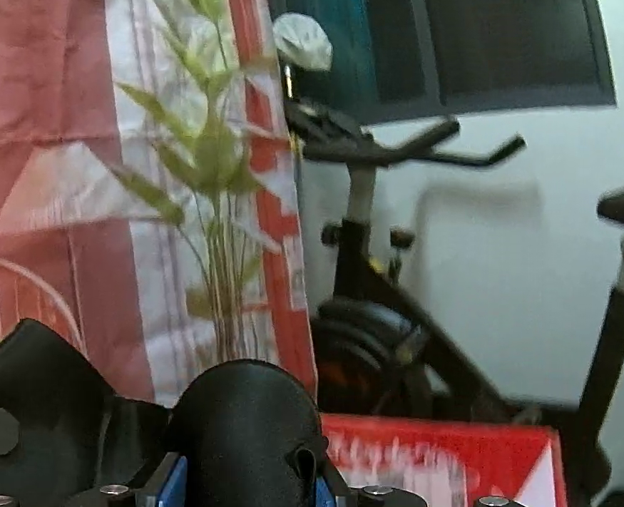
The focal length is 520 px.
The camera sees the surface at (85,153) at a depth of 74.1cm.
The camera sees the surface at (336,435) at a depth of 43.4cm.
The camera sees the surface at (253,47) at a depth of 101.5cm.
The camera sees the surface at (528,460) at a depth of 37.5cm.
